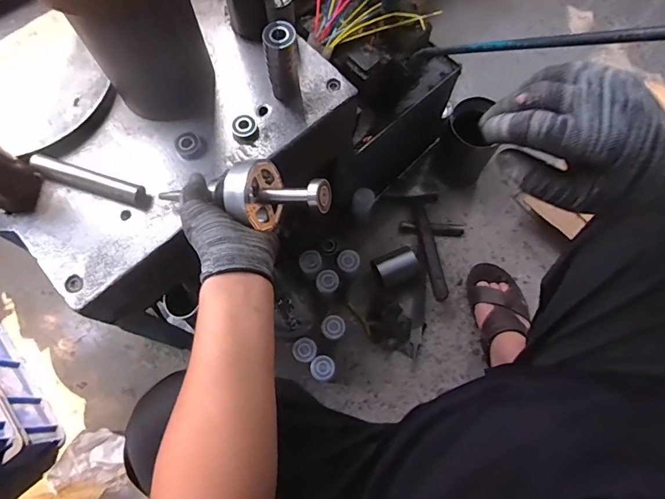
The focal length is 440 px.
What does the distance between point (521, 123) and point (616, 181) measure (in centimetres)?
7.6

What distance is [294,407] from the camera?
0.542 meters

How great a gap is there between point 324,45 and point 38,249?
1.696 ft

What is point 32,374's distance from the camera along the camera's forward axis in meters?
0.883

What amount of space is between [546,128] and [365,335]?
2.261 ft

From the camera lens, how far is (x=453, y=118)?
0.917m

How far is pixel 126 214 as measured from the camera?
1.785ft

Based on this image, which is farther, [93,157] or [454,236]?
[454,236]

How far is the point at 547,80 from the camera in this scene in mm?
333

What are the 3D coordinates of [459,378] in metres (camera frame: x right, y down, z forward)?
(0.258, 0.263, 0.914)

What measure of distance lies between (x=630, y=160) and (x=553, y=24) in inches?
43.89

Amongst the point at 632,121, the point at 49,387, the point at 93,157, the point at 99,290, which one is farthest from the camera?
the point at 49,387

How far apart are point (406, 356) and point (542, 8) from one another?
1000 mm

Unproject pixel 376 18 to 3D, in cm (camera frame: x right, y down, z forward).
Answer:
(6.8, -36.1, 69.4)

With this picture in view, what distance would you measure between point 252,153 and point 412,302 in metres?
0.523

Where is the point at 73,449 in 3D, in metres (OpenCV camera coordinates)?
(-0.456, 0.352, 0.757)

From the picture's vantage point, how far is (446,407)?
1.557 feet

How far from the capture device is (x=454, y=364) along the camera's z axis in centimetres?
92.3

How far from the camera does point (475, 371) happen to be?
91.8 centimetres

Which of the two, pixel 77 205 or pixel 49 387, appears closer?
pixel 77 205

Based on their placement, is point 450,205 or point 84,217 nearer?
point 84,217

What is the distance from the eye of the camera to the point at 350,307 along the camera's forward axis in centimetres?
95.2

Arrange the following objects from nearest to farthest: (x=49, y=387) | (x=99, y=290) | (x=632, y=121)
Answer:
(x=632, y=121), (x=99, y=290), (x=49, y=387)
